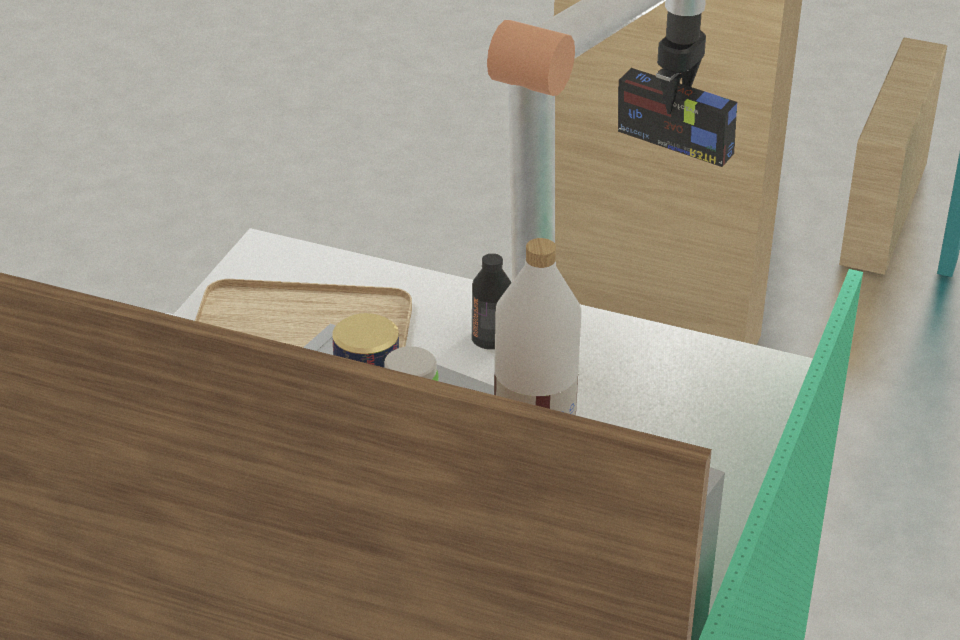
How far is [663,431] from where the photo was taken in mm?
2637

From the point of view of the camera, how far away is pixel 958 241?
170.60 inches

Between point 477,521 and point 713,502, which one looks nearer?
point 477,521

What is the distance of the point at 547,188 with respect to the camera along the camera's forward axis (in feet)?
7.71

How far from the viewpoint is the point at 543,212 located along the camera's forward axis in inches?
93.25

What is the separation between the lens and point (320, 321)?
2829mm

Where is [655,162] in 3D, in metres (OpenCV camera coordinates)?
(0.352, -0.315, 3.830)

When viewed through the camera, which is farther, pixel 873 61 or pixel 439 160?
pixel 873 61

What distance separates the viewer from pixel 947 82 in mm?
5143

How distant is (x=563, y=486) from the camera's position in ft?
5.98

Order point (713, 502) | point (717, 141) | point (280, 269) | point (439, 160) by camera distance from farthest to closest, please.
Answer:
point (439, 160) → point (280, 269) → point (717, 141) → point (713, 502)

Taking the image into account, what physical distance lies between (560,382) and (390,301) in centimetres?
93.8

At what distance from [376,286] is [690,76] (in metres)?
0.56

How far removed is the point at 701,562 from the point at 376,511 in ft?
1.37

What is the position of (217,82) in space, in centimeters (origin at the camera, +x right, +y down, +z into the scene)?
(-69.9, -63.2, 509.0)

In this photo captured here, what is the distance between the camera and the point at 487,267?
106.97 inches

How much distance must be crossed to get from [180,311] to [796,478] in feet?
3.15

